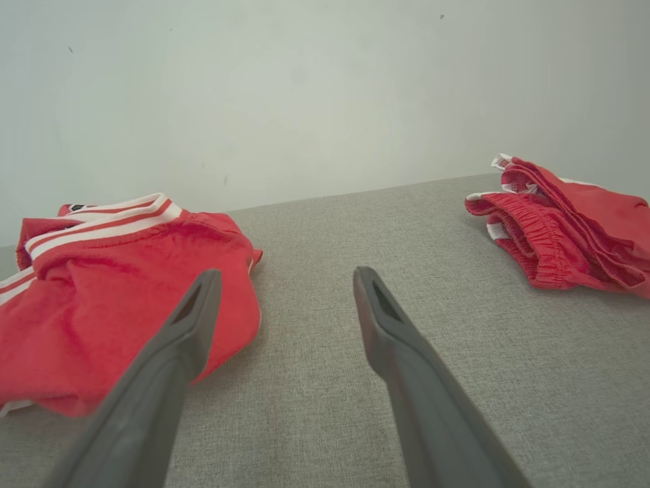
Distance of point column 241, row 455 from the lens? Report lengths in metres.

Approximately 0.163m

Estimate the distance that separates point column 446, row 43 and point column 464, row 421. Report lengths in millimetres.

Approximately 622mm

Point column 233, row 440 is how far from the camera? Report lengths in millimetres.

Approximately 169mm

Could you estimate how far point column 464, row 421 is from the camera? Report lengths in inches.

Approximately 2.4in

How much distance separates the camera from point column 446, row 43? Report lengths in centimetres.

Approximately 55.1cm

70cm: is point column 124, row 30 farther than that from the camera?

No

